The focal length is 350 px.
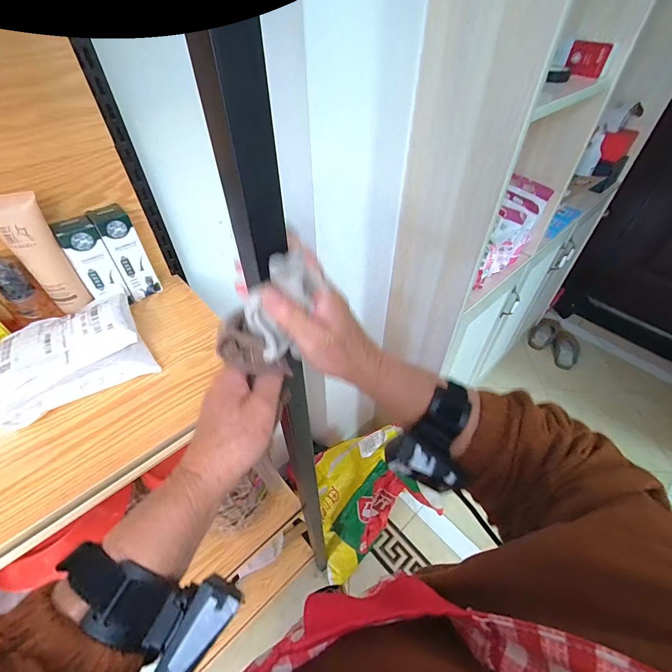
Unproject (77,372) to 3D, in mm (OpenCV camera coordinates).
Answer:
(-288, 41, 385)

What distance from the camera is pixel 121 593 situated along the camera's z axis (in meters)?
0.203

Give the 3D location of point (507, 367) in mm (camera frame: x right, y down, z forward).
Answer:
(825, 151, 1660)

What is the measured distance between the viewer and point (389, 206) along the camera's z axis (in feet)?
2.566

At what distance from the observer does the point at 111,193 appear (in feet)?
1.480

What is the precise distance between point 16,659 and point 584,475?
0.371 meters

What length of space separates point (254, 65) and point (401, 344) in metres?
0.877

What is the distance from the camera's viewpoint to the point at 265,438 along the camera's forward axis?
0.280 m

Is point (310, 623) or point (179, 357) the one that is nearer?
point (310, 623)

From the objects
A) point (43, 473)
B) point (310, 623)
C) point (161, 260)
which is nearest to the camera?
point (310, 623)

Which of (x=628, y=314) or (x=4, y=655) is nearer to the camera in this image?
(x=4, y=655)

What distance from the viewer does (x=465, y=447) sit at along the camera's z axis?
31.4 centimetres

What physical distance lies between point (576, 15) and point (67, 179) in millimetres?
946

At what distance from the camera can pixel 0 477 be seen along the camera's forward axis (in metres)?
0.340

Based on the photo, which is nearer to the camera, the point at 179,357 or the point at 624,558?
the point at 624,558

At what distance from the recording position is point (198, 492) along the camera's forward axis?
0.243 meters

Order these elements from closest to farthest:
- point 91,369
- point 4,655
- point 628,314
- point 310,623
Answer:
point 4,655, point 310,623, point 91,369, point 628,314

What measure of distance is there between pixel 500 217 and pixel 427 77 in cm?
32.2

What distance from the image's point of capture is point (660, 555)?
183 mm

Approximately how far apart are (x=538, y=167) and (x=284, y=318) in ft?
3.016

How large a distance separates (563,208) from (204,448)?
136.5cm

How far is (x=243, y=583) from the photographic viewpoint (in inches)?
41.40

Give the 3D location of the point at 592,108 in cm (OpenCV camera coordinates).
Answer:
(54.1, -47.9, 72.7)
